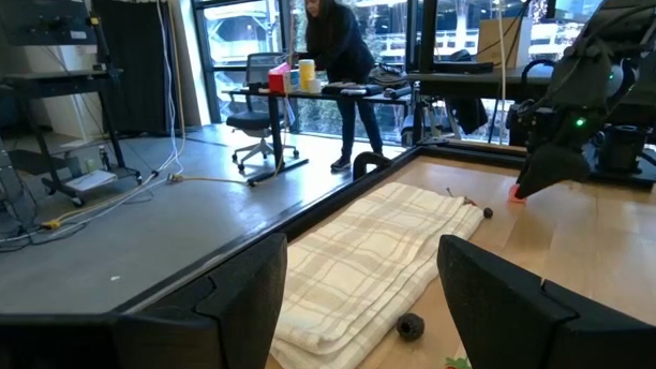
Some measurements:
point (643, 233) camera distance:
44.2 cm
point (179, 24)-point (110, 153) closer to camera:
point (110, 153)
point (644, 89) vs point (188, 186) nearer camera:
point (644, 89)
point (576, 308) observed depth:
6.1 cm
